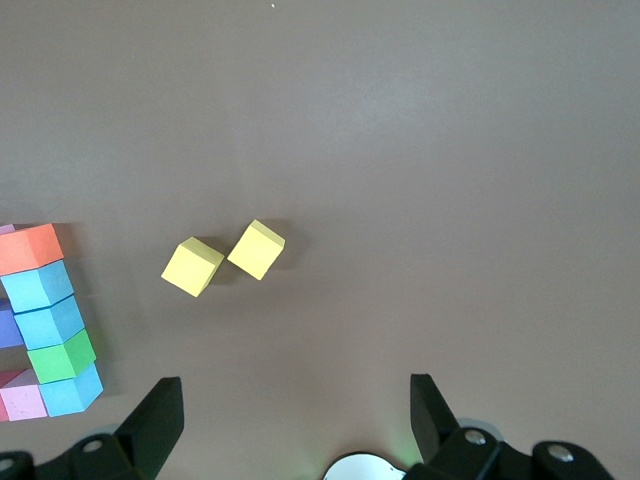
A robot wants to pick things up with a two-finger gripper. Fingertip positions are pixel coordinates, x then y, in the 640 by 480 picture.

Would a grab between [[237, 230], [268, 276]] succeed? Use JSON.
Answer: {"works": true}

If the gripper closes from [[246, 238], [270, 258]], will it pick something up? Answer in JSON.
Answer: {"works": false, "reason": "too_narrow"}

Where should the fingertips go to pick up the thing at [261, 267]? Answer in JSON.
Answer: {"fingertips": [[236, 234], [279, 262]]}

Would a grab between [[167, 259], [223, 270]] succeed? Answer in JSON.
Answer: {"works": true}

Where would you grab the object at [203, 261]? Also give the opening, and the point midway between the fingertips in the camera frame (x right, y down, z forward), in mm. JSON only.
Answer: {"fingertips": [[172, 251], [217, 279]], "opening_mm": 83, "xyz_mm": [-201, 38, 611]}

